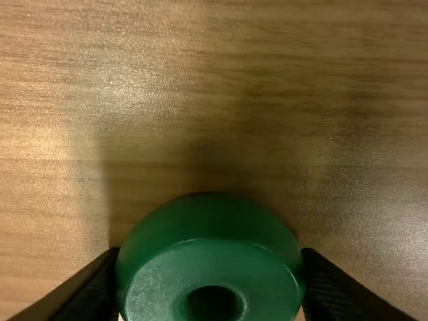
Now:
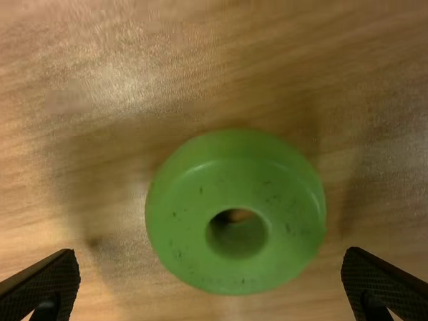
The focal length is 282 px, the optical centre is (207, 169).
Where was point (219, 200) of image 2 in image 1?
moved
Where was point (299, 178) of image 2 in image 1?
moved
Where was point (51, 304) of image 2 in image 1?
on the gripper
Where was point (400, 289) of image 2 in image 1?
on the gripper
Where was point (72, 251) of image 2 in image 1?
on the gripper
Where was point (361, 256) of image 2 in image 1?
on the gripper
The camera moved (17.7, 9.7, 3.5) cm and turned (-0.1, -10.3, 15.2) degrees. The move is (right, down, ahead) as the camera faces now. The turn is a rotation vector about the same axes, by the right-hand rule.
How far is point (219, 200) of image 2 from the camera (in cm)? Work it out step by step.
In image 1: it moved, so can't triangulate
Depth by eye ≈ 7.2 cm
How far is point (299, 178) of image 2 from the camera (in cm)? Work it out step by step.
In image 1: it moved, so can't triangulate
Depth by eye ≈ 7.2 cm
